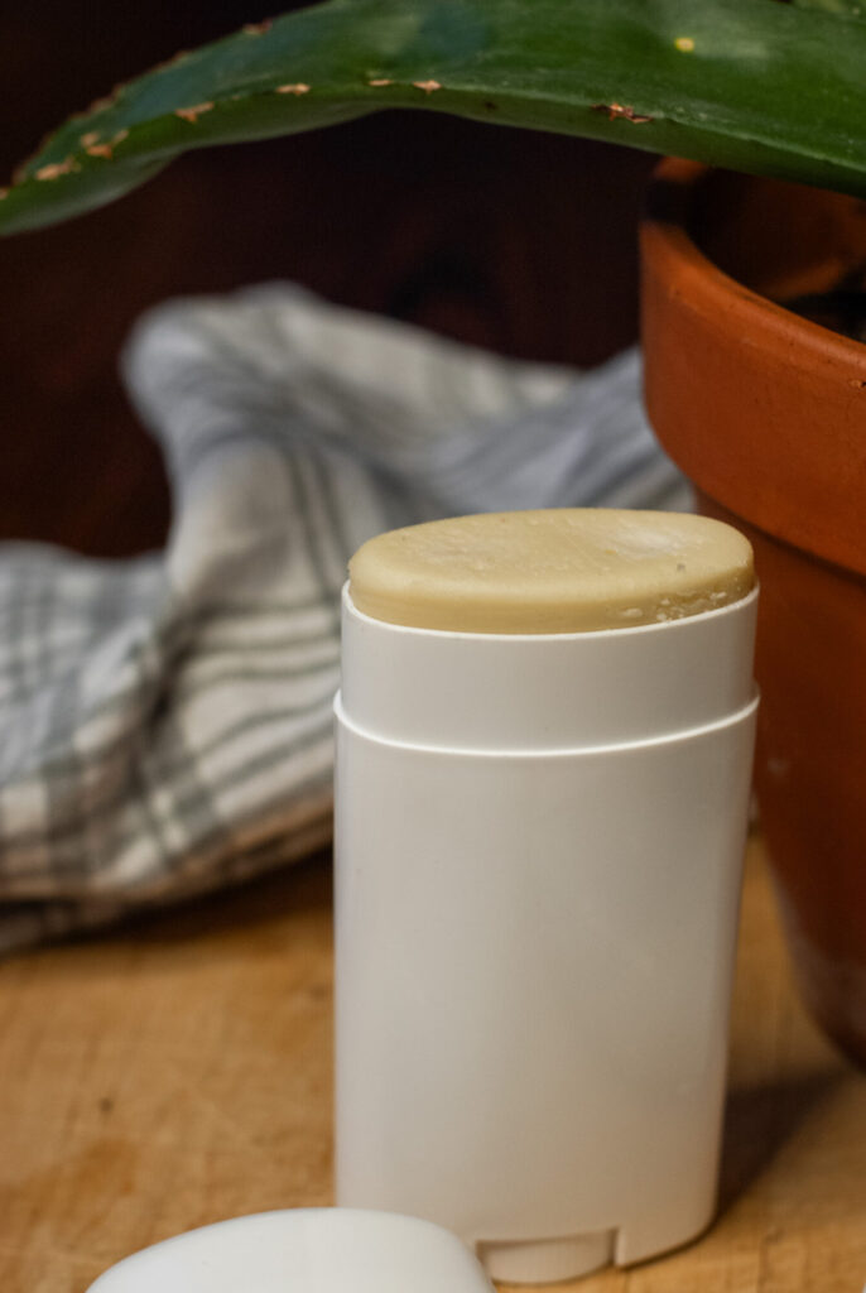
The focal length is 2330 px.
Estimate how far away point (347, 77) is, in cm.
36.1
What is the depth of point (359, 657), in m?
0.341
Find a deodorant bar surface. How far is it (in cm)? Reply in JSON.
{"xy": [551, 571], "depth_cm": 33.6}
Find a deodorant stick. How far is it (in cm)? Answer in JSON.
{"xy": [543, 876], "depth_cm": 34.3}
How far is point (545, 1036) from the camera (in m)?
0.352
